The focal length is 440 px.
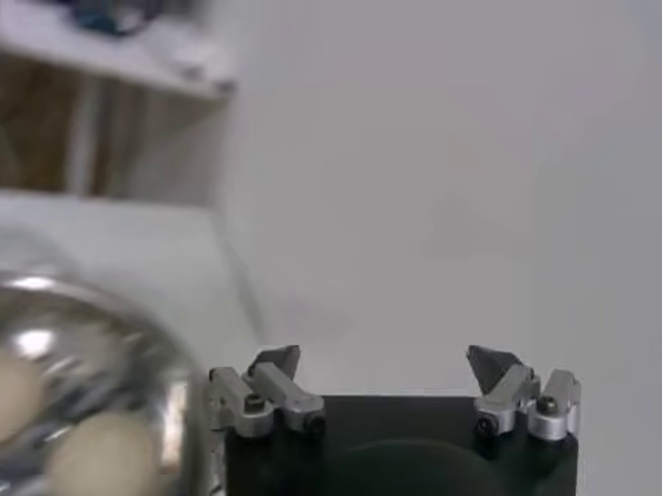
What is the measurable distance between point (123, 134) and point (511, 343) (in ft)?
4.534

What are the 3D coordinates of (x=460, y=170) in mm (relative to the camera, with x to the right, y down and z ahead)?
(115, -68, 382)

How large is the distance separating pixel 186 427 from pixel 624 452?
32.1 centimetres

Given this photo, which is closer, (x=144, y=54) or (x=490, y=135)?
(x=490, y=135)

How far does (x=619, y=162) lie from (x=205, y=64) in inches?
31.49

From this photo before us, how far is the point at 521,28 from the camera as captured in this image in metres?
0.337

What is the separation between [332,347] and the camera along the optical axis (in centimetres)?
53.8

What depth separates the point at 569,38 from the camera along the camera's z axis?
305 mm

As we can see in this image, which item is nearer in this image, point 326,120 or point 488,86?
point 488,86

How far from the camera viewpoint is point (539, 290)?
314 mm

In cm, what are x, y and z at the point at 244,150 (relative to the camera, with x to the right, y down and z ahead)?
(-14.6, -16.8, 77.5)

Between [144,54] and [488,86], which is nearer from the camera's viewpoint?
[488,86]

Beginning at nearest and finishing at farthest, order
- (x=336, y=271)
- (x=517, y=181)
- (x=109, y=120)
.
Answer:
(x=517, y=181)
(x=336, y=271)
(x=109, y=120)

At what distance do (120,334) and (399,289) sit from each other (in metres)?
0.258

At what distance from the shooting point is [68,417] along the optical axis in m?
0.370

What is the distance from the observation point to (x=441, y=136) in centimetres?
40.3

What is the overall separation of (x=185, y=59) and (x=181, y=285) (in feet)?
1.430

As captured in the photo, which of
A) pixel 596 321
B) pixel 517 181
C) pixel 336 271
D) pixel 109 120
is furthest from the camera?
pixel 109 120

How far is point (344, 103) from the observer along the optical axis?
0.538 meters

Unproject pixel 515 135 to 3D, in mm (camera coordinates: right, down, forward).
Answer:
(146, -89, 338)

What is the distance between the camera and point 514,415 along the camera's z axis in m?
0.144

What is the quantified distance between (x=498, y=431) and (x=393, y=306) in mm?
311

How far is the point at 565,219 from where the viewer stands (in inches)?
11.81
